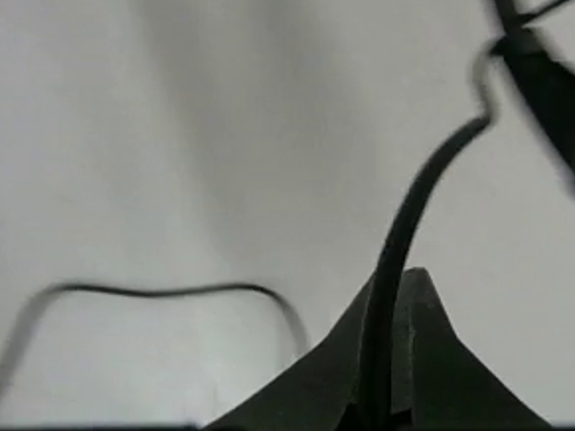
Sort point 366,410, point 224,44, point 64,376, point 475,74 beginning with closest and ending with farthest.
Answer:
1. point 366,410
2. point 64,376
3. point 224,44
4. point 475,74

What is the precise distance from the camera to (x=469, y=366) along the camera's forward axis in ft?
0.309

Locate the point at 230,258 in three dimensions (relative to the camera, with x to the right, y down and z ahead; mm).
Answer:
(-30, 23, 443)

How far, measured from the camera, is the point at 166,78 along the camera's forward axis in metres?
0.440

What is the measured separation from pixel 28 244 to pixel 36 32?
0.107m

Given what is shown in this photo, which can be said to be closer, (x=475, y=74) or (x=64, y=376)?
(x=64, y=376)

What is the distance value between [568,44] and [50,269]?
0.366 m

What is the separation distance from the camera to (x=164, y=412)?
1.394 ft

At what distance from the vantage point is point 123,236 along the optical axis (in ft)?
1.398

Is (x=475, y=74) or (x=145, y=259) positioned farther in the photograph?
(x=475, y=74)

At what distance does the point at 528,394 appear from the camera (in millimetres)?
495

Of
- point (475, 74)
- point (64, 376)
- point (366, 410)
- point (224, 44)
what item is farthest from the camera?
point (475, 74)

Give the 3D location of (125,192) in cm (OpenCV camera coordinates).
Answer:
(-8.3, -1.2, 42.8)

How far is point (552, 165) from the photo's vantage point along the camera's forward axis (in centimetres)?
51.7

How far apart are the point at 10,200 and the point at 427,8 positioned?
0.270 meters

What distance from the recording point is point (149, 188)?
0.433 meters

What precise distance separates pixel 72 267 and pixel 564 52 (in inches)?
13.81

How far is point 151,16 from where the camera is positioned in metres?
0.440

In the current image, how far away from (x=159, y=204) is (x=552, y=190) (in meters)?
0.260

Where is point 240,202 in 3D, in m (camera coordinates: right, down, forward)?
(-0.025, -0.007, 0.447)

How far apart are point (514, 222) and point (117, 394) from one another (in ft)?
0.863

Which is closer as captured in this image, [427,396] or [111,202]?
[427,396]

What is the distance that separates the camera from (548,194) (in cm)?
51.3
